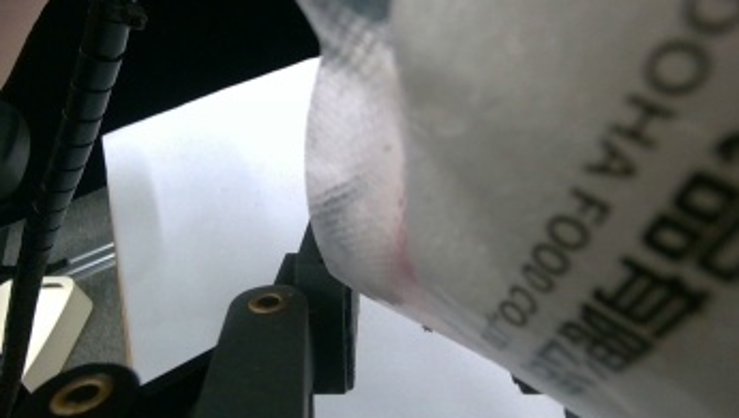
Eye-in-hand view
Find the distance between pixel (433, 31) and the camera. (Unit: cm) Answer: 5.6 centimetres.
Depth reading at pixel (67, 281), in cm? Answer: 108.6 centimetres.
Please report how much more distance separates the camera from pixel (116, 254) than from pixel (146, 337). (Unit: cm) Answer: 4.6 centimetres.
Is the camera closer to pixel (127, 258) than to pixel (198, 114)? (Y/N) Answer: Y.
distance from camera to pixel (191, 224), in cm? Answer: 30.0 centimetres.
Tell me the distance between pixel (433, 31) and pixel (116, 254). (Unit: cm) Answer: 29.5 centimetres.
